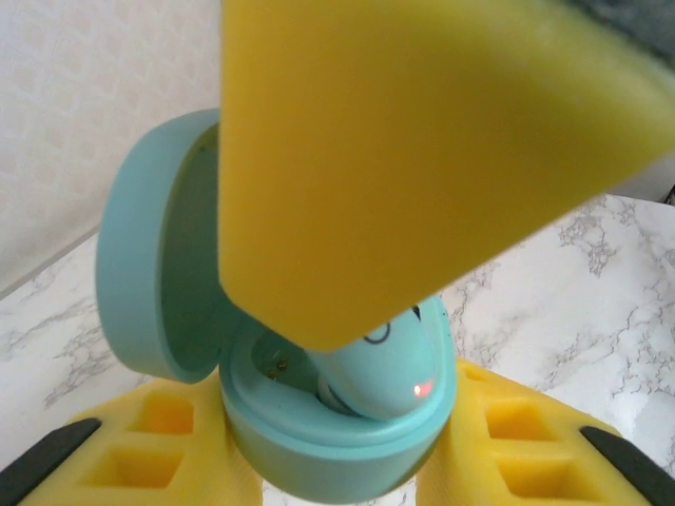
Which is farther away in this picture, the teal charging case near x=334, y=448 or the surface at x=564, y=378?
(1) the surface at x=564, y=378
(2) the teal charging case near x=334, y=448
1
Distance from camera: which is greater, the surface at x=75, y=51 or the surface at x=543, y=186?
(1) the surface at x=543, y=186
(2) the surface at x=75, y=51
2
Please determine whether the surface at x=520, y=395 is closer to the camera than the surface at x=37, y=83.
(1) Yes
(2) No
1
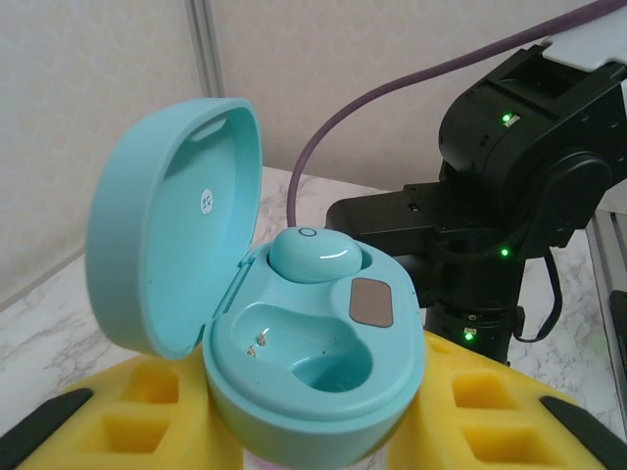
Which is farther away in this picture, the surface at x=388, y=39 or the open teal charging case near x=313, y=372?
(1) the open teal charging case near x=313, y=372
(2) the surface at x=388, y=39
2
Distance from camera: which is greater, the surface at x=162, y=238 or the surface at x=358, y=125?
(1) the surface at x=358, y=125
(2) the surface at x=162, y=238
1
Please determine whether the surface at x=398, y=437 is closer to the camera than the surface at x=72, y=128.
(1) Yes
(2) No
1
